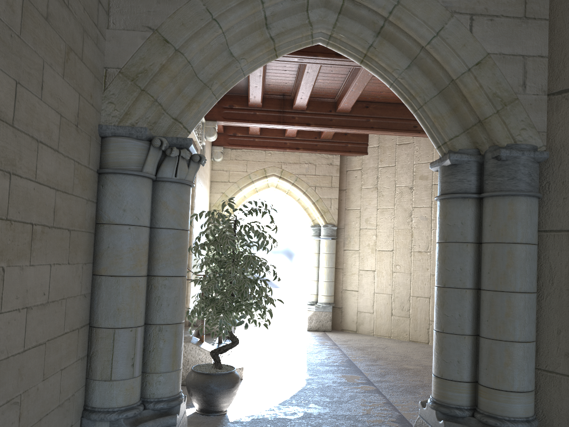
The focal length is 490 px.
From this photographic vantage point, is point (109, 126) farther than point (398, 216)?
No

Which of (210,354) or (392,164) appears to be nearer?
(210,354)

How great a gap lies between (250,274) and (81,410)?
1915mm

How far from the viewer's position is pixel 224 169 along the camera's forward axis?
809cm

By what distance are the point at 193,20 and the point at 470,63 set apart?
1343mm

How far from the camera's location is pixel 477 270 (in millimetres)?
2487

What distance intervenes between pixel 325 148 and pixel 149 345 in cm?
621

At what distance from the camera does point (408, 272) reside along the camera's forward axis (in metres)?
7.52

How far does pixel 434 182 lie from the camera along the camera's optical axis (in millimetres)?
7345

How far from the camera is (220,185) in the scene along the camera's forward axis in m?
8.08

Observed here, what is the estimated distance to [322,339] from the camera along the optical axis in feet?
23.7

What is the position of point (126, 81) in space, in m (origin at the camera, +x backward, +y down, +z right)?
(-2.27, -0.71, -0.73)

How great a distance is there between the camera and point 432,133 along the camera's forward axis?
2587 mm

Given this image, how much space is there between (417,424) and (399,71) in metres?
1.92

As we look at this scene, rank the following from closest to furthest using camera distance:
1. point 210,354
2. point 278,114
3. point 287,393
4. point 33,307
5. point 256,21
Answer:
point 33,307
point 256,21
point 210,354
point 287,393
point 278,114

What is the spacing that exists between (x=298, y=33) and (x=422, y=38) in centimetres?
61

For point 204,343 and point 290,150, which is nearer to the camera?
point 204,343

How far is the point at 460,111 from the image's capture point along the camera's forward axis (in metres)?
2.48

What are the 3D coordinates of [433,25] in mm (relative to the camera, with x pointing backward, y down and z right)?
(-2383, -1022, 720)

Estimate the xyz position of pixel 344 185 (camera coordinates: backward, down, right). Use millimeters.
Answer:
(-8394, -860, 1028)

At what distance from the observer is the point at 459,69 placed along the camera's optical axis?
7.80ft

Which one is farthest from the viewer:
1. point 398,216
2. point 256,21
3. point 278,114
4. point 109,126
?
point 398,216

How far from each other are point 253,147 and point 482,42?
5816 mm
